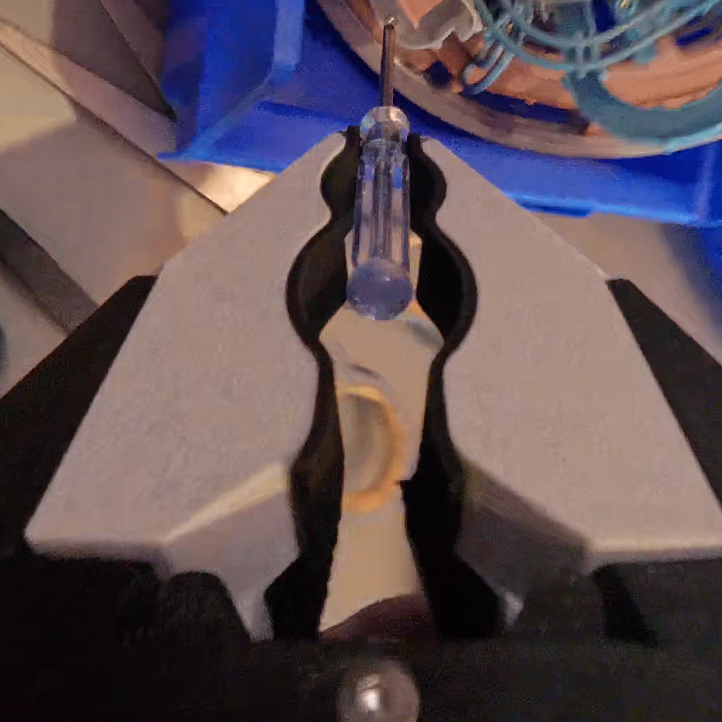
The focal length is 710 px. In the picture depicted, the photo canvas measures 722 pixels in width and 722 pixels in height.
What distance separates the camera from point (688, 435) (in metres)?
0.076

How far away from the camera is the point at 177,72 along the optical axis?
0.177 meters

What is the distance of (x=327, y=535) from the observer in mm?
265

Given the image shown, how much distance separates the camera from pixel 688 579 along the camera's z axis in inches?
2.58

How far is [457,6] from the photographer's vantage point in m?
0.174

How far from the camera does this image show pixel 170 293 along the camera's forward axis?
0.092 metres
